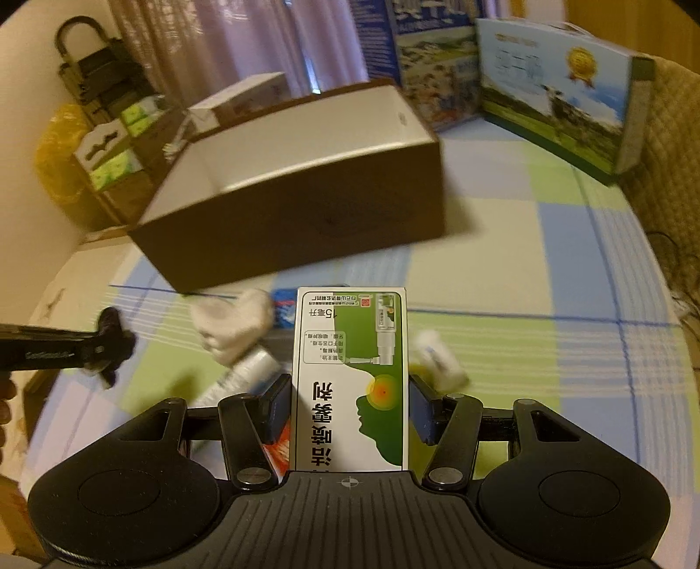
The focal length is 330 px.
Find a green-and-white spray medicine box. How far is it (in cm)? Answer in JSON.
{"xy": [351, 338], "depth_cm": 14.0}
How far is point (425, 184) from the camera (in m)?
0.29
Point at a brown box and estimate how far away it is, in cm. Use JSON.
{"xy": [339, 172], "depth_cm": 27.2}
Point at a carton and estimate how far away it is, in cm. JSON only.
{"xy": [421, 44], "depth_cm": 36.3}
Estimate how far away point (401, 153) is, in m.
0.26
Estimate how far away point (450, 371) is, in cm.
22.8
